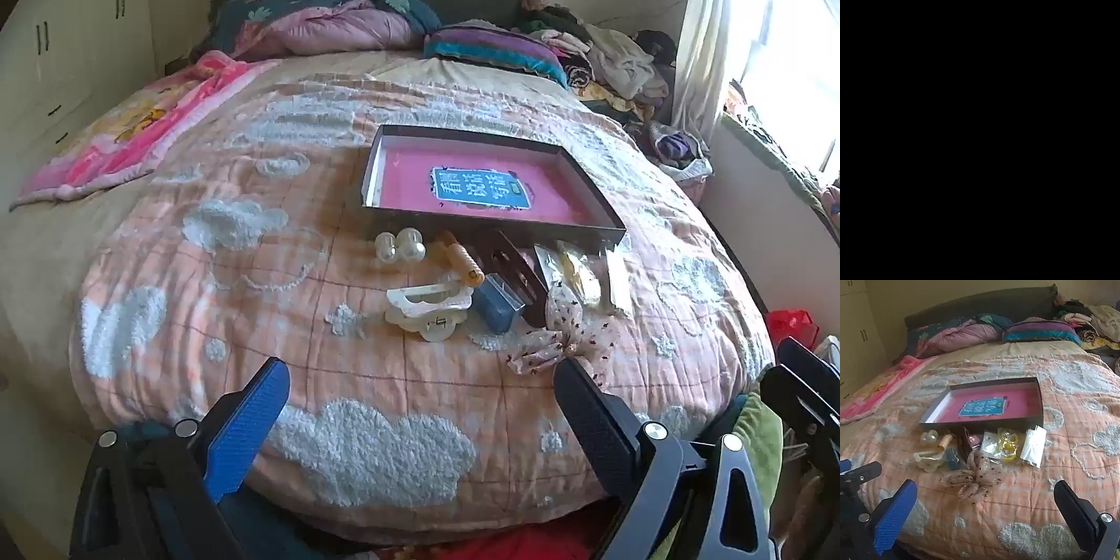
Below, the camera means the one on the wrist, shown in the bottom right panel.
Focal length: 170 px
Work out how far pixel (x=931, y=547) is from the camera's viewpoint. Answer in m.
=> It's roughly 0.241 m from the lens.
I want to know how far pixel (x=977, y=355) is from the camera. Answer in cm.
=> The depth is 108.1 cm.
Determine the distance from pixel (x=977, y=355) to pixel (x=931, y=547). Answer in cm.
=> It comes to 108.1 cm.
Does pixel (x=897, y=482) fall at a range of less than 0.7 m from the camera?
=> yes
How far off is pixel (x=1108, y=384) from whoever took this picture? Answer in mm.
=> Around 449 mm.
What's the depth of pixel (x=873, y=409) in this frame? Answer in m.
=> About 0.713 m from the camera.
